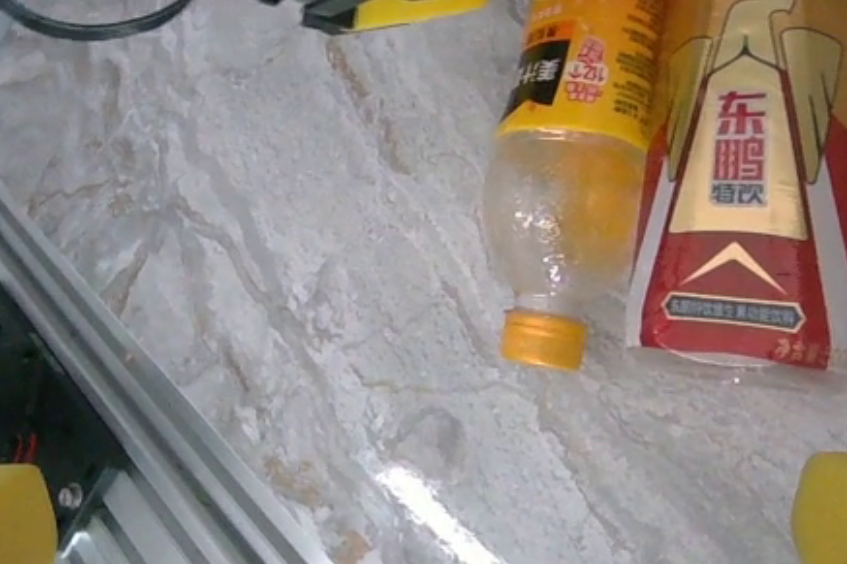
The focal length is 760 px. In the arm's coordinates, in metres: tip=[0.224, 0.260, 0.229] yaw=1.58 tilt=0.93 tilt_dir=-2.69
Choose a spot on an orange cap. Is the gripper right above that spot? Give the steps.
Orange cap: at (543, 340)
Spot straight below the gripper: (728, 493)
Gap right in the image ≈ -0.047 m
Gap up in the image ≈ 0.051 m
Image right, in the arm's axes = (cos(yaw), sin(yaw)) = (cos(1.58), sin(1.58)) = (-0.009, 1.000)
Image up, in the arm's axes = (-sin(yaw), cos(yaw)) = (-1.000, -0.009)
Move = gap right * image right + gap up * image up = -0.047 * (-0.009, 1.000) + 0.051 * (-1.000, -0.009) = (-0.051, -0.047) m
Target = tip + move = (0.224, 0.260) + (-0.051, -0.047) = (0.173, 0.213) m
Length of the move = sqrt((-0.051)^2 + (-0.047)^2) = 0.069 m
Lined up (within 0.02 m)? 0.069 >= 0.02, so no
